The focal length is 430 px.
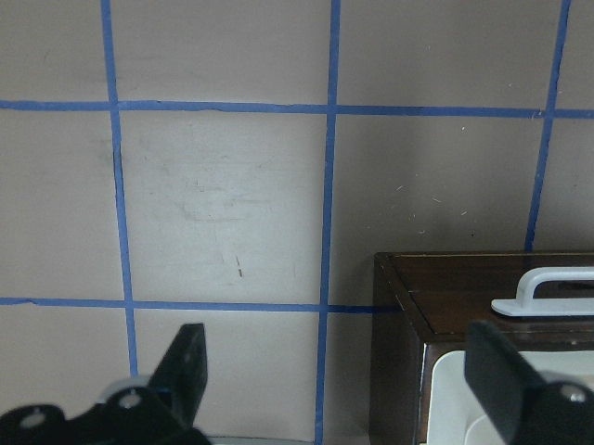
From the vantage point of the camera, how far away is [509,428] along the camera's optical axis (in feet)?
0.261

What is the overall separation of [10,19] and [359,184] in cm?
41.3

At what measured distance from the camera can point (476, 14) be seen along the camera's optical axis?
0.452 metres

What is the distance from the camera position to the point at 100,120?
18.93 inches

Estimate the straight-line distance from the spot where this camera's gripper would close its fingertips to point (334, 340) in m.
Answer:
0.400

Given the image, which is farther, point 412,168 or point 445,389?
point 412,168

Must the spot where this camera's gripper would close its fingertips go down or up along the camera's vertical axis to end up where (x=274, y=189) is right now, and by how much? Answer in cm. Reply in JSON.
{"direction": "up", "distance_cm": 7.5}

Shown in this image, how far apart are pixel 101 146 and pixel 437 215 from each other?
0.391 metres

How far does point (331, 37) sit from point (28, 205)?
39.5 cm

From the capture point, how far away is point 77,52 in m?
0.464

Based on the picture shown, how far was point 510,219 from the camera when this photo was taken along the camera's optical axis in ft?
1.653

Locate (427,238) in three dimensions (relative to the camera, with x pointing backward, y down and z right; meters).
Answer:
(-0.510, 0.021, 0.144)

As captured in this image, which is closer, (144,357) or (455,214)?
(455,214)

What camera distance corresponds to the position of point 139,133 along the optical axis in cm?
48.4

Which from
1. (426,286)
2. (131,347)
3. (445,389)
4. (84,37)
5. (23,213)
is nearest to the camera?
(445,389)

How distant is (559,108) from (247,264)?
0.392 m

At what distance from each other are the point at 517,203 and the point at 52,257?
0.552 meters

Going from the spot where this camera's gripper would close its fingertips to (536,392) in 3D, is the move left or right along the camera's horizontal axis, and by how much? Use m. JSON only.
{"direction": "right", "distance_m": 0.044}

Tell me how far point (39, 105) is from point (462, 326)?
0.488 m

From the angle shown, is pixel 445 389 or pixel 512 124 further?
pixel 512 124

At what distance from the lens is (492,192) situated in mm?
496

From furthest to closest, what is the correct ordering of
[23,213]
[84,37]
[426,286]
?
1. [23,213]
2. [84,37]
3. [426,286]

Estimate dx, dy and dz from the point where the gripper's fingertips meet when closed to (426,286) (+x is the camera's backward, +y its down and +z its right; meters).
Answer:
(-0.258, 0.025, 0.106)

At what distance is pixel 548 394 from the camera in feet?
0.323

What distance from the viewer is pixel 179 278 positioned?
20.65 inches

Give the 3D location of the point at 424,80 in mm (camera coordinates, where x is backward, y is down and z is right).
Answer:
(-468, -152, 129)

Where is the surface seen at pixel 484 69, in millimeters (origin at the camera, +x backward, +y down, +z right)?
(-465, -163, 193)
